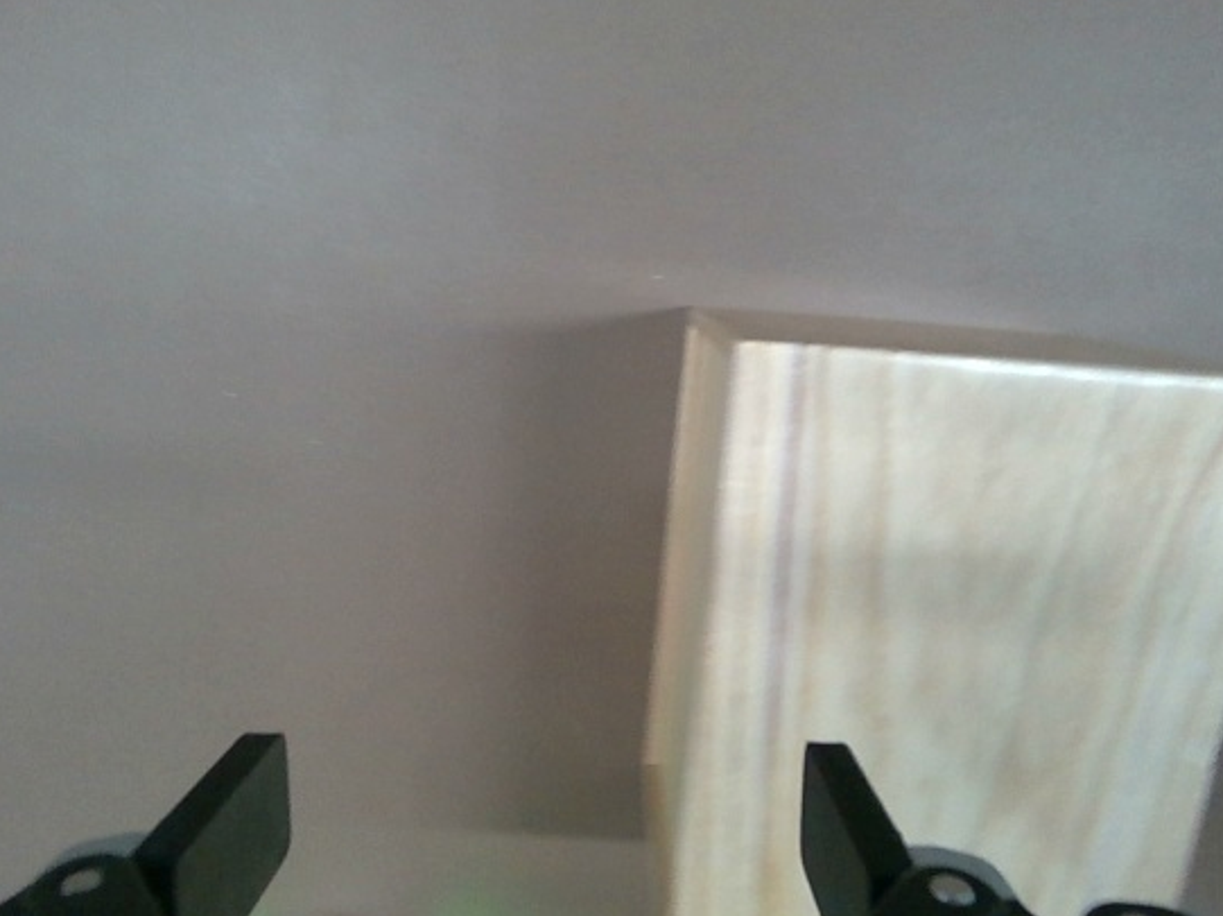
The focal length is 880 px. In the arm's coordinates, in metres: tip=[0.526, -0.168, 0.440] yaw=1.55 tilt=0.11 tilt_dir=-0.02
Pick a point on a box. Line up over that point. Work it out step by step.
Box: at (957, 657)
Spot straight below the gripper: (586, 424)
Gap right in the image ≈ 0.178 m
Gap up in the image ≈ -0.081 m
Image right, in the arm's axes = (cos(yaw), sin(yaw)) = (cos(1.55), sin(1.55)) = (0.021, 1.000)
Image up, in the arm's axes = (-sin(yaw), cos(yaw)) = (-1.000, 0.021)
Move = gap right * image right + gap up * image up = 0.178 * (0.021, 1.000) + (-0.081) * (-1.000, 0.021) = (0.085, 0.176) m
New position = tip + move = (0.526, -0.168) + (0.085, 0.176) = (0.611, 0.008) m
Distance to move = sqrt(0.085^2 + 0.176^2) = 0.195 m
Lined up before moving (within 0.02 m)? 0.195 >= 0.02, so no
